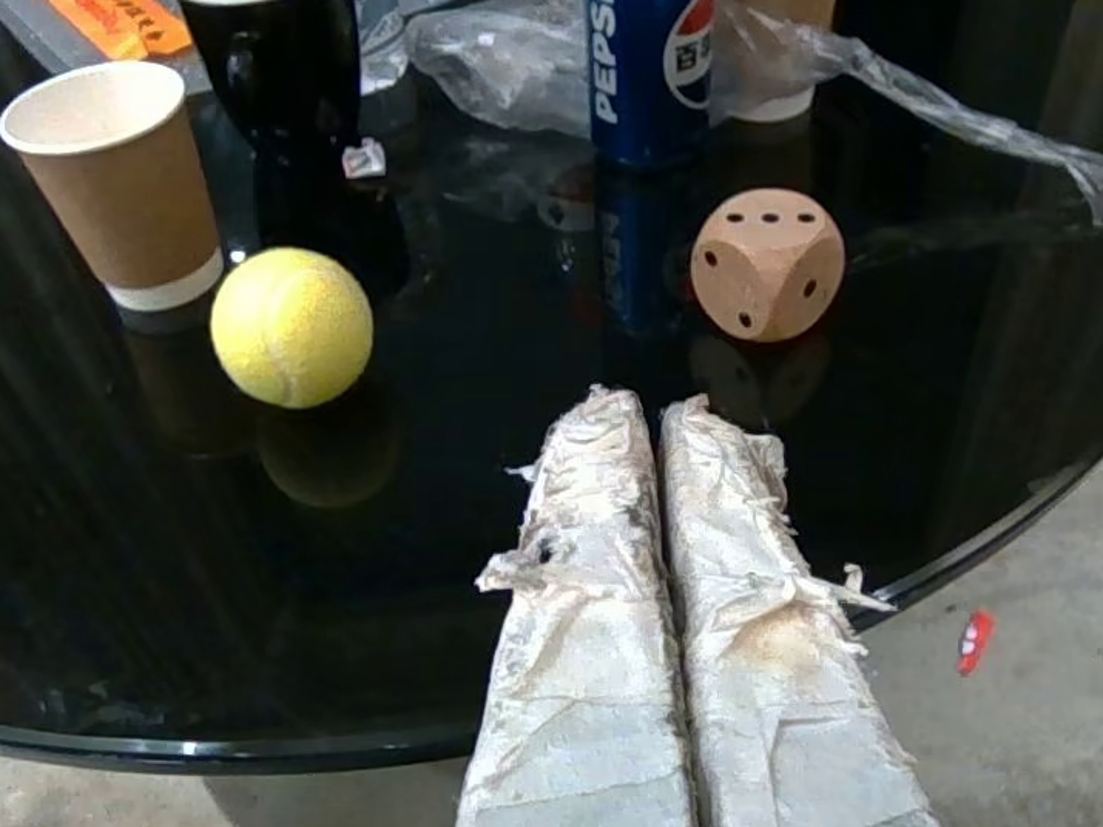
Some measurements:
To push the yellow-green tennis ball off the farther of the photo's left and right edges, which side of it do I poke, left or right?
left
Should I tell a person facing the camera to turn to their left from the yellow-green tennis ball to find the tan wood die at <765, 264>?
yes
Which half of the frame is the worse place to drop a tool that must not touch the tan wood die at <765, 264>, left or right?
right
